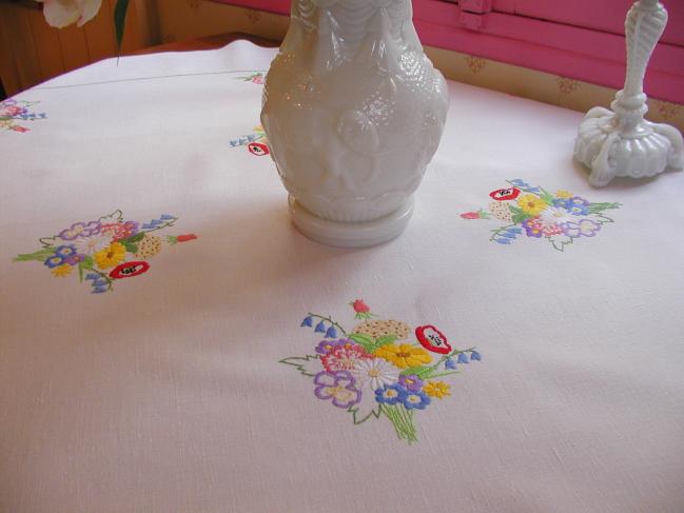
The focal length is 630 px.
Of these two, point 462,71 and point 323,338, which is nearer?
point 323,338

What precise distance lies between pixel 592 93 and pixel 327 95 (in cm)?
74

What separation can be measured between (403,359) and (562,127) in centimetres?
68

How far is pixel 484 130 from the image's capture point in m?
1.09

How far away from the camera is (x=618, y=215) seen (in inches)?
33.2

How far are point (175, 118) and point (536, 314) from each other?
2.38 feet

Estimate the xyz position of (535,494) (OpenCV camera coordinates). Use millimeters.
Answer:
(145, 178, 472)

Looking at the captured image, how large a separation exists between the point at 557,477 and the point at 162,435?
316 mm

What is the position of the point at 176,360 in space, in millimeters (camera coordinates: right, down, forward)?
(-156, 99, 597)

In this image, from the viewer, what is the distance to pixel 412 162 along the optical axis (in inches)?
27.8

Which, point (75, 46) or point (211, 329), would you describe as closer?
point (211, 329)

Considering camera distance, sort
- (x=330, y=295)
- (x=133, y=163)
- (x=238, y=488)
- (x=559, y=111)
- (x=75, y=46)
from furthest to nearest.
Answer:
(x=75, y=46) > (x=559, y=111) > (x=133, y=163) > (x=330, y=295) > (x=238, y=488)

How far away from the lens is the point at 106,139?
102 cm

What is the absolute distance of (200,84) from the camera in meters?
1.22

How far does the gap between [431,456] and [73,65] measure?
208 centimetres

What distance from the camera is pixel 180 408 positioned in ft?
1.79

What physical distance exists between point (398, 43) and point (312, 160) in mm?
156

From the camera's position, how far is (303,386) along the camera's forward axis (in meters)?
0.57

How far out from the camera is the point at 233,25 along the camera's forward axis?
1764 mm

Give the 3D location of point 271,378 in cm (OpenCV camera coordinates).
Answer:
(-6, 11, 58)

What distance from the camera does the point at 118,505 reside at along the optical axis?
0.47 m

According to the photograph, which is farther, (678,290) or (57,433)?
(678,290)

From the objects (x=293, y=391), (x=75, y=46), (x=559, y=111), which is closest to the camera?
(x=293, y=391)
